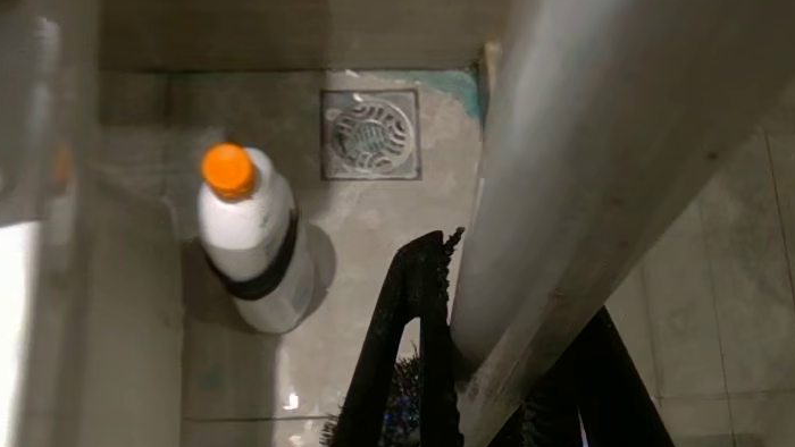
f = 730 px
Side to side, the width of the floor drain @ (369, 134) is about 0.101 metres.
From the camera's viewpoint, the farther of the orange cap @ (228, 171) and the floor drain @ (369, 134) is the floor drain.
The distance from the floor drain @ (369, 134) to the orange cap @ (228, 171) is 0.335 metres.
